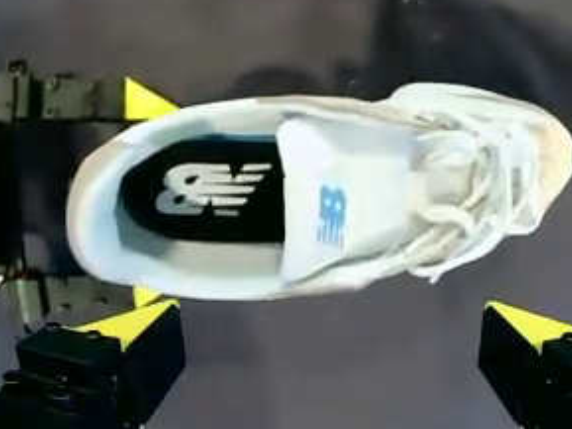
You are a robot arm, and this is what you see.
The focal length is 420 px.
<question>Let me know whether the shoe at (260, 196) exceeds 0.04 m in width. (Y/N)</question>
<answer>Y</answer>
